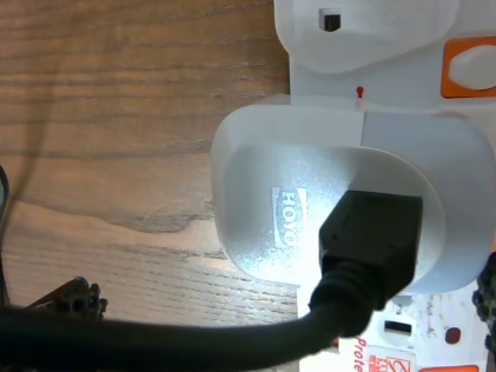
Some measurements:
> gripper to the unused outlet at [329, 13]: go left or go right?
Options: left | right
right
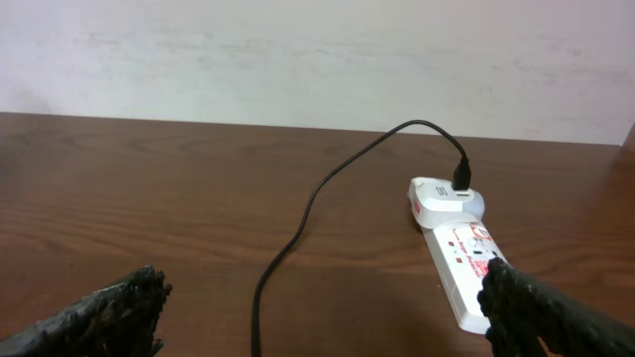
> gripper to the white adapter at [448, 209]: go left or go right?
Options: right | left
right
